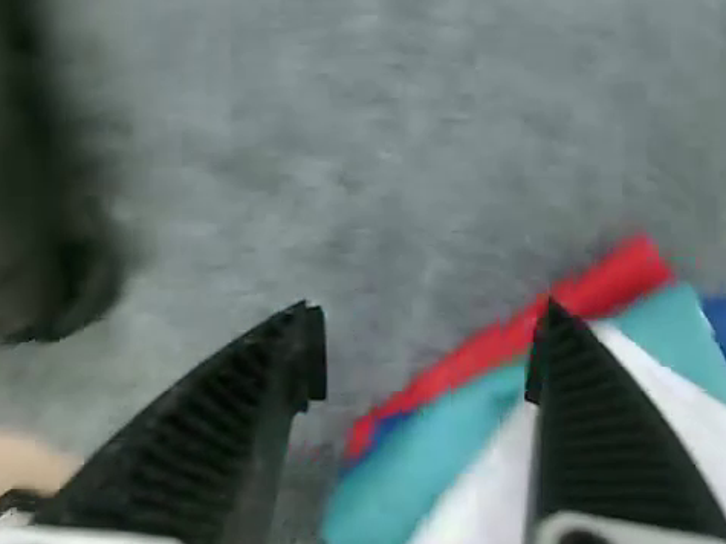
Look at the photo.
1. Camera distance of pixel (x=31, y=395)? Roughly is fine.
around 9 in
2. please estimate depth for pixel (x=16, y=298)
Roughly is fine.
around 8 in
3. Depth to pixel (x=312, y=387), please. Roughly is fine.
around 5 in
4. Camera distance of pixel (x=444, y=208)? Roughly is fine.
around 9 in
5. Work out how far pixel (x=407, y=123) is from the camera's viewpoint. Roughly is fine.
around 9 in
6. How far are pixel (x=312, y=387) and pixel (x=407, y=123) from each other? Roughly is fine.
around 5 in
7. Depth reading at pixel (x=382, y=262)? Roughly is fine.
around 9 in
